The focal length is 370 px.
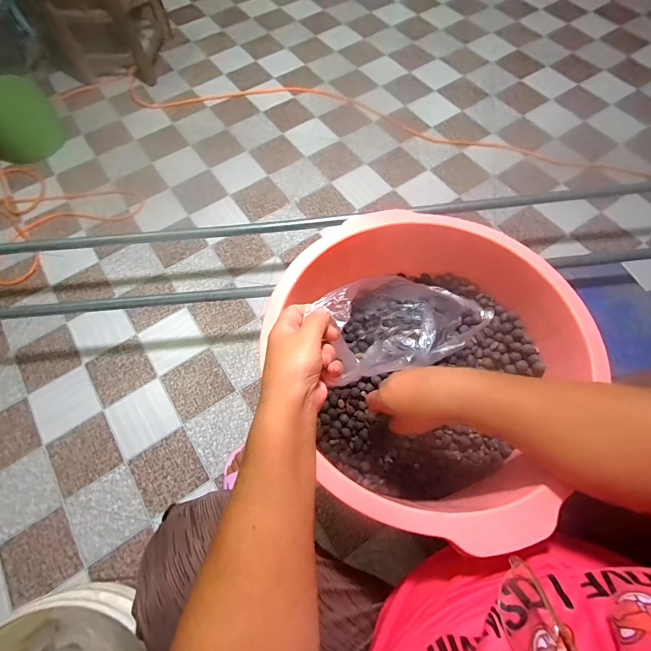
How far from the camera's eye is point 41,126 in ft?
3.791

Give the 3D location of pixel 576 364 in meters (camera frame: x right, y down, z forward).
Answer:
(0.272, 0.042, 0.405)

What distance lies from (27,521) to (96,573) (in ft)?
0.648

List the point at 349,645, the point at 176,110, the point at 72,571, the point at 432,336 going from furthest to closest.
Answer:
the point at 176,110, the point at 72,571, the point at 432,336, the point at 349,645

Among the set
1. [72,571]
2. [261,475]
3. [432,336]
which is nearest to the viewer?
[261,475]

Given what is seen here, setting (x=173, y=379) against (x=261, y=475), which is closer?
(x=261, y=475)

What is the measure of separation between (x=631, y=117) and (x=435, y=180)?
2.300 ft

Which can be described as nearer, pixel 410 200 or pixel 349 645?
pixel 349 645

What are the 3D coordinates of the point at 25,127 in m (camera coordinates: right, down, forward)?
(-0.906, -0.597, 1.127)

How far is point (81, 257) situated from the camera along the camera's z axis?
1.021 metres

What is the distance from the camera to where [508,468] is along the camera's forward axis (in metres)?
0.447

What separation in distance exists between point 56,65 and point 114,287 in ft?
3.228

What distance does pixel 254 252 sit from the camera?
1.064 metres

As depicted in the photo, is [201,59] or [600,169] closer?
[600,169]

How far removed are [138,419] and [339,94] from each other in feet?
4.035

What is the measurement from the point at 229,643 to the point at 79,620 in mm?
362

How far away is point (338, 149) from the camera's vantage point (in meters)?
1.222

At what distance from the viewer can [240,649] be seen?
0.246m

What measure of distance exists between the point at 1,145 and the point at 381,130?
118.9cm

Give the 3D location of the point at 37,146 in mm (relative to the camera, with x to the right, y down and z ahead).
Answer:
(-903, -561, 1167)

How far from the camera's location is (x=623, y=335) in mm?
828

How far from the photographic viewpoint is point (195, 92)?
135.4cm

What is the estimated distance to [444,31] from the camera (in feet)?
4.755
